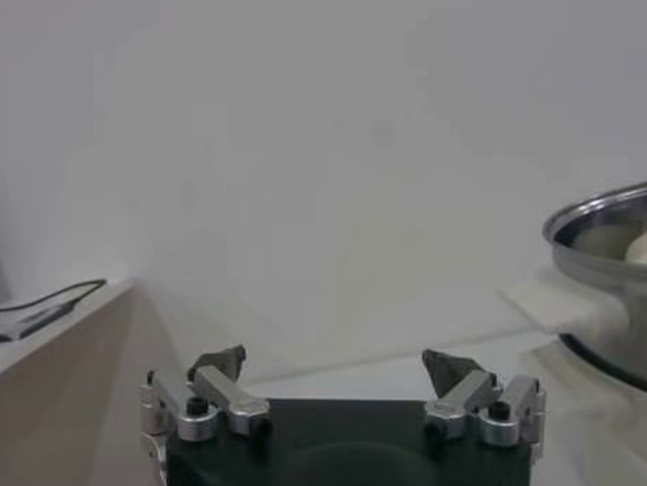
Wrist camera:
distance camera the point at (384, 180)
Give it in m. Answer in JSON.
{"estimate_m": 0.631}
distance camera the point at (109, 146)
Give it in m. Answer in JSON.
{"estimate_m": 0.645}
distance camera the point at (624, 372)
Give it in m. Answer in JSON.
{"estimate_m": 0.263}
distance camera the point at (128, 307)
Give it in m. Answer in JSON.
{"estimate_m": 0.689}
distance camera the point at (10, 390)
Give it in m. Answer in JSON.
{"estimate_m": 0.737}
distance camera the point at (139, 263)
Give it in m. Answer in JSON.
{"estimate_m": 0.674}
